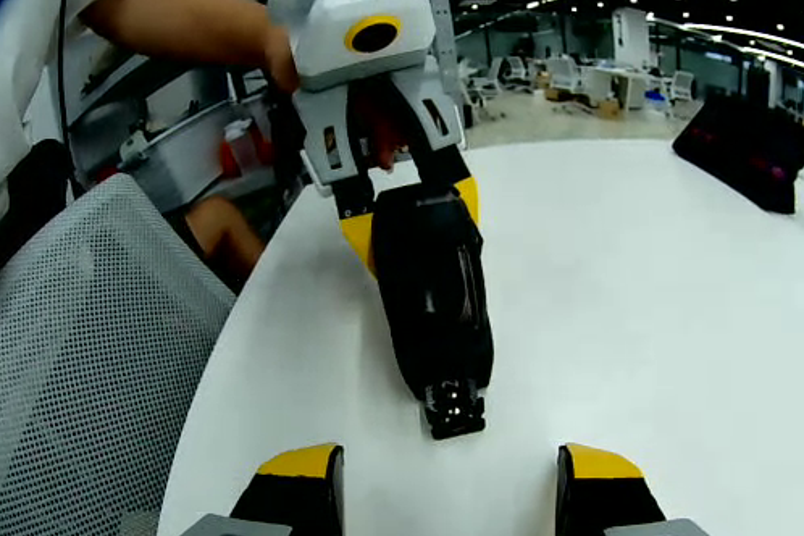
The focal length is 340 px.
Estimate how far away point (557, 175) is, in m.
0.37
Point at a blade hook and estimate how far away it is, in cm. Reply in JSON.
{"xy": [457, 409], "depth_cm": 14.2}
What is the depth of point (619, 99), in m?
3.29
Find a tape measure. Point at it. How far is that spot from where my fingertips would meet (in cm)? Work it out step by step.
Where the fingertips would meet: at (459, 434), depth ≈ 12.5 cm
Tape measure: at (433, 294), depth ≈ 13.6 cm
Ahead = object depth − fingertip depth = 13.6 − 12.5 = 1.1 cm
Right of the fingertips ≈ -1.0 cm
Down from the fingertips ≈ -5.5 cm
Straight-line distance = √(ahead² + right² + down²) = √(1.1² + (-1.0)² + (-5.5)²) = 5.7 cm
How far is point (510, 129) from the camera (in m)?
3.06
